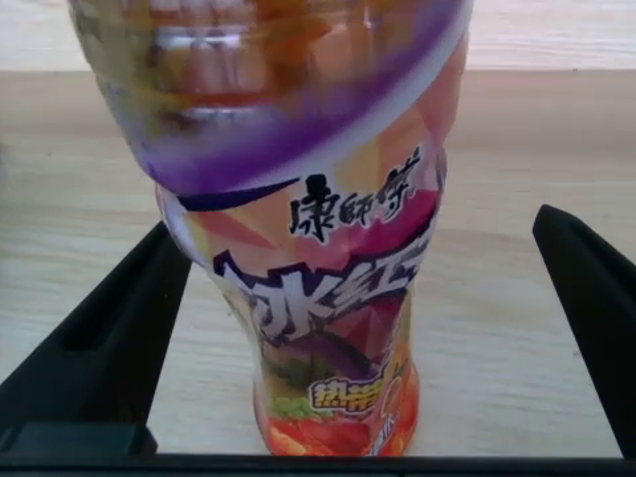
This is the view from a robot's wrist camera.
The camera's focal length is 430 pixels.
which of the surface at [618, 100] and the surface at [65, 339] does the camera see from farther away surface at [618, 100]
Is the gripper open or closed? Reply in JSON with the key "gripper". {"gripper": "open"}
Pick the nearer of the surface at [582, 436] and the bottle @ [326, 305]. bottle @ [326, 305]
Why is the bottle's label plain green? It isn't; it's multicoloured, with purple, pink and orange.
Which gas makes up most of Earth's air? Nitrogen
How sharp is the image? It is somewhat soft and low-resolution, though the large label characters are still readable.
